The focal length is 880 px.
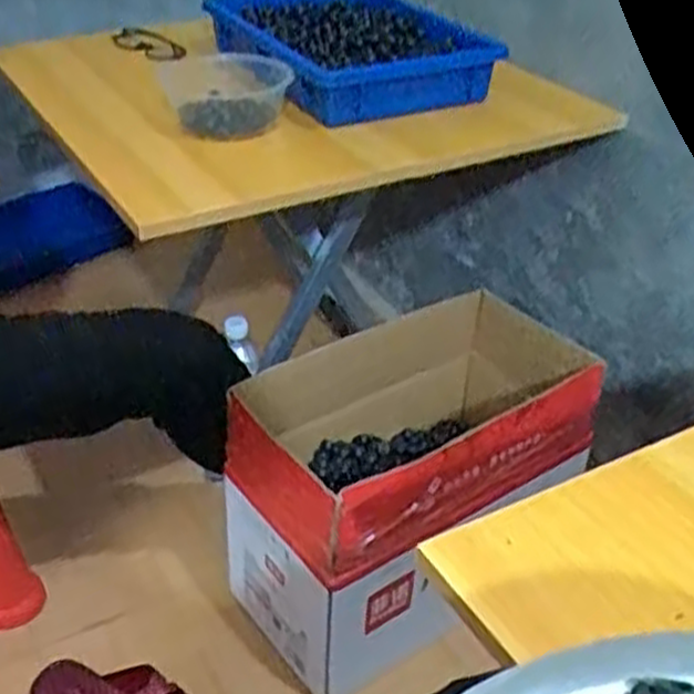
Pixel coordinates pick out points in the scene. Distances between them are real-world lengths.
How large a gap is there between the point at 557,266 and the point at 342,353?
0.393 metres

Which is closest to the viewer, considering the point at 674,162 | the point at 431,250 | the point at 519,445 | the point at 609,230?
the point at 519,445

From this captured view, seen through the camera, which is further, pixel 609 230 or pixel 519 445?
pixel 609 230

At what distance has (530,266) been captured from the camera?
4.243 feet

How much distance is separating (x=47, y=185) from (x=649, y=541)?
5.666 feet

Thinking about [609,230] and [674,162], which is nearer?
[674,162]

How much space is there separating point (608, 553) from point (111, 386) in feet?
1.900

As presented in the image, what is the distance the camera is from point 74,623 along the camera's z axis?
1.038 m

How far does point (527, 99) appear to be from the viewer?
1075 millimetres

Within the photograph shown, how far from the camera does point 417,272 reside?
62.99 inches

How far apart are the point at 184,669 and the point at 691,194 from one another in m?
0.794

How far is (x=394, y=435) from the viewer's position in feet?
3.786

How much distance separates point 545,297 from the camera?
1.281 meters

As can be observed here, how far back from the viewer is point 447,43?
43.14 inches

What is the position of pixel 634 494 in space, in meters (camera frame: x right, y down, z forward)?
(0.168, 0.086, 0.519)

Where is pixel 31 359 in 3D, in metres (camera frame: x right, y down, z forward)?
(-0.316, 0.012, 0.876)

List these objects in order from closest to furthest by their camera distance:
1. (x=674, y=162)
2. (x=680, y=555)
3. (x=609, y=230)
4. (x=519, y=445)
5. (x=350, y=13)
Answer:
(x=680, y=555) → (x=519, y=445) → (x=674, y=162) → (x=609, y=230) → (x=350, y=13)

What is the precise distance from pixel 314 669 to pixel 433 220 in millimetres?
775

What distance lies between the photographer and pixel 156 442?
1298mm

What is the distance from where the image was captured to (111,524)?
1.258 metres

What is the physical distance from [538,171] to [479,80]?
0.694 ft

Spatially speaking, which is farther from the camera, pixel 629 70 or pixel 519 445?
pixel 629 70

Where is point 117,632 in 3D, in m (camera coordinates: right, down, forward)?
(-0.272, 0.339, 1.032)
